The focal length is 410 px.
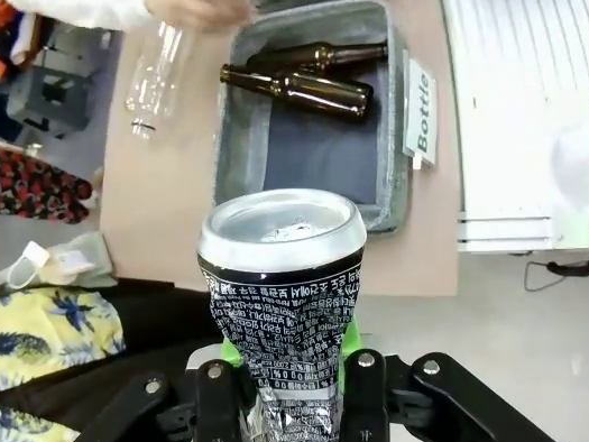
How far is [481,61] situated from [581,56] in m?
0.183

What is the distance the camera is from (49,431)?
0.390 metres

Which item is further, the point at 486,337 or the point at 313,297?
the point at 486,337

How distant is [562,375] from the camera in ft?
3.524

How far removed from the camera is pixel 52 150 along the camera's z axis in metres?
2.163

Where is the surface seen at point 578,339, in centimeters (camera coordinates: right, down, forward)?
(93.5, 39.0, 106.7)

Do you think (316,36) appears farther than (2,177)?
No

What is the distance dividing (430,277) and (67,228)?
6.774ft

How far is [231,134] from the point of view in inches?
20.98

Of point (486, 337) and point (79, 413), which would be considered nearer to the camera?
point (79, 413)

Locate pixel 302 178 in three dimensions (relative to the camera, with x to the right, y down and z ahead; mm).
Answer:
(11, -56, 538)

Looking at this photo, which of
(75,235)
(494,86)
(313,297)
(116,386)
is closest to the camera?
(313,297)

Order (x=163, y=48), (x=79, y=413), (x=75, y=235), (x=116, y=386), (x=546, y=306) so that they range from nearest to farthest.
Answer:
(x=79, y=413) < (x=116, y=386) < (x=163, y=48) < (x=546, y=306) < (x=75, y=235)

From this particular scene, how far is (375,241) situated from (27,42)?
77.47 inches

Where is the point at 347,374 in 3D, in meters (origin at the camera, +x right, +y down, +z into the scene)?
(0.015, 0.042, 0.106)

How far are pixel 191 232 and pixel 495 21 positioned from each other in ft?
2.020

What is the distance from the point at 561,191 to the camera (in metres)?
0.513

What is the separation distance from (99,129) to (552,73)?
210.7 centimetres

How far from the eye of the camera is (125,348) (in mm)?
607

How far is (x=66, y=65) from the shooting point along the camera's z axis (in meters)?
1.920

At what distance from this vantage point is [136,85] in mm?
690

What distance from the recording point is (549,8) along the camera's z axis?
21.08 inches

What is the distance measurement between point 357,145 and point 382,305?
3.145ft
